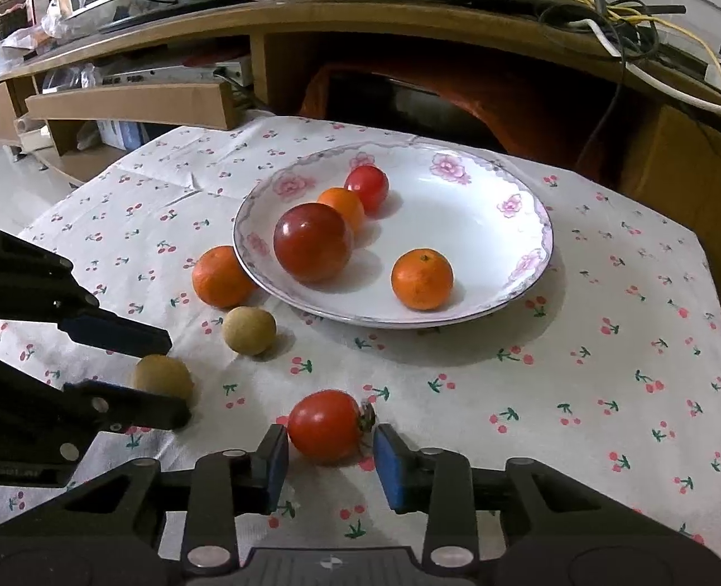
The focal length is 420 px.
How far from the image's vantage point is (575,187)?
0.31 meters

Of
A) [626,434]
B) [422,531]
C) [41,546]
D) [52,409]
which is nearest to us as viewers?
[41,546]

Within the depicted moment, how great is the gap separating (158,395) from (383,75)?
15.95 inches

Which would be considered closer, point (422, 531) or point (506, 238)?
point (422, 531)

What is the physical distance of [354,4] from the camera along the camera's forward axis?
30.8cm

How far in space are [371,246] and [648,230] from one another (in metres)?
0.23

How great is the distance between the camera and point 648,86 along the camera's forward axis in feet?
0.84

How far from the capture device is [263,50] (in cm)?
39.4

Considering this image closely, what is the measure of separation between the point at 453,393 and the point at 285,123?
1.119 feet

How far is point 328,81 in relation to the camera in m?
0.44

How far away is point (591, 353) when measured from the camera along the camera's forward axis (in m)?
0.20

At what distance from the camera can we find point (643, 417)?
0.16m

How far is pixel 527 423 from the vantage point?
0.554 ft

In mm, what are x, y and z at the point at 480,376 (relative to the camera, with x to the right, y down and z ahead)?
(57, 39, 189)

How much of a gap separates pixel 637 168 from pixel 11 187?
184.9cm

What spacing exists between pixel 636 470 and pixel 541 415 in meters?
0.06

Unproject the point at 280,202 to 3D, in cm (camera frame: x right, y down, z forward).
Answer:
(-5.3, -6.1, 26.9)

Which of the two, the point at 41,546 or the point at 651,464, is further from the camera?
the point at 651,464

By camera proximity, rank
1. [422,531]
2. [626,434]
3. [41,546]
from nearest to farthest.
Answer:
[41,546] < [422,531] < [626,434]

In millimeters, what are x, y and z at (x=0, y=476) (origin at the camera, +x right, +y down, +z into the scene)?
(-109, 53, 80)

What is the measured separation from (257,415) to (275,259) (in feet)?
0.31

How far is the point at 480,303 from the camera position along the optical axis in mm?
199

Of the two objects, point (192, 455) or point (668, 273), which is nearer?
point (192, 455)
